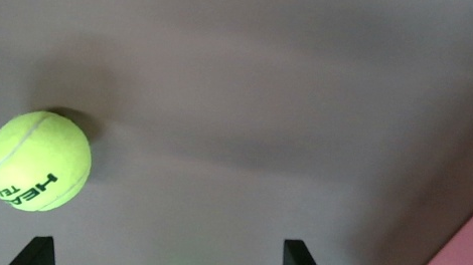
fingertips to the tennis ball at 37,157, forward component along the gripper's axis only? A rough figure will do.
The tennis ball at 37,157 is 7 centimetres ahead.
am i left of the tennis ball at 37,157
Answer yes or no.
No.
